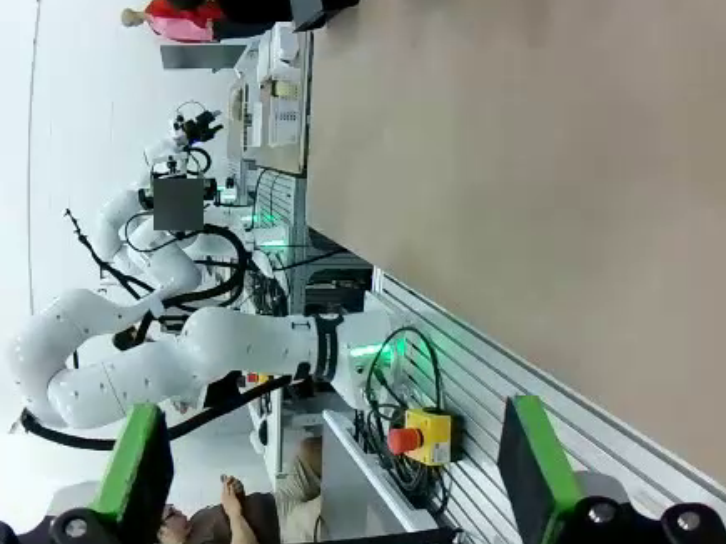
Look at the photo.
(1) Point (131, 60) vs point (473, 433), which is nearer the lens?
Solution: point (473, 433)
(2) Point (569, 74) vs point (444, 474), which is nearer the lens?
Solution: point (569, 74)
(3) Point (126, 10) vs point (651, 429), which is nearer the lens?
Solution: point (651, 429)
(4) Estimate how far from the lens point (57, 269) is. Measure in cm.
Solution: 481.2 cm
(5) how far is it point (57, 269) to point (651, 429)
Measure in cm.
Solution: 530.6 cm
